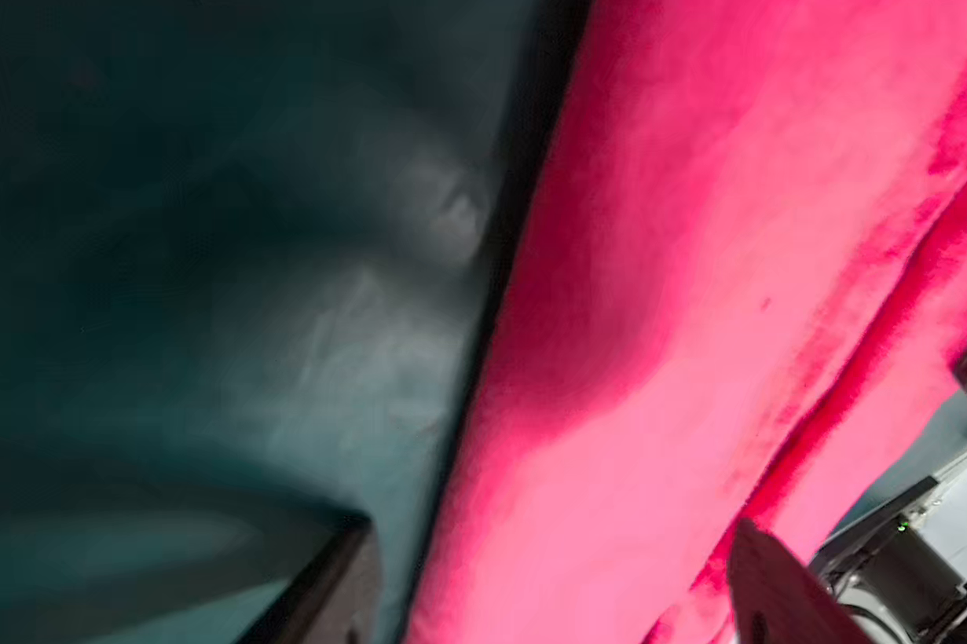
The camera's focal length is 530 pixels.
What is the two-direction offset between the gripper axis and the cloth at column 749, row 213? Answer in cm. right by 3.4 centimeters and up by 5.3 centimeters
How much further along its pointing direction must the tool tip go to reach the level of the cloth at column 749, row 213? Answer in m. 0.026 meters
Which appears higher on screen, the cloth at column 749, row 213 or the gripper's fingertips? the cloth at column 749, row 213
